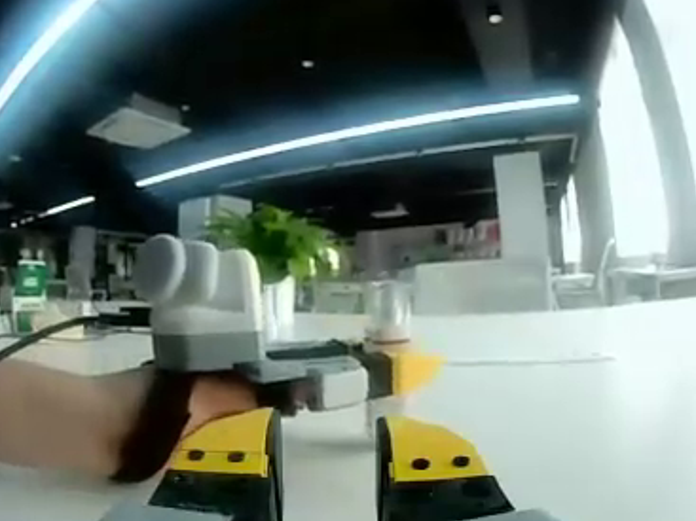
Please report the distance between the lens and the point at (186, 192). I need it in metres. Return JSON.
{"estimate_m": 5.30}

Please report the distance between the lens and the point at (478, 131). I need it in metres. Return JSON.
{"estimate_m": 4.39}

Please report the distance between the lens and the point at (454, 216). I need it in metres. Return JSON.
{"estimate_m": 5.22}

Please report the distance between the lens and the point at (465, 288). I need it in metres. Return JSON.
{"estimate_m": 1.24}

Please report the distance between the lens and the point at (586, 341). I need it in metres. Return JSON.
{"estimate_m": 0.57}

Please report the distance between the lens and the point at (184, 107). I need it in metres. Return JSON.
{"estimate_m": 3.58}

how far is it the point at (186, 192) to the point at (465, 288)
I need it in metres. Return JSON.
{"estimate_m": 4.95}

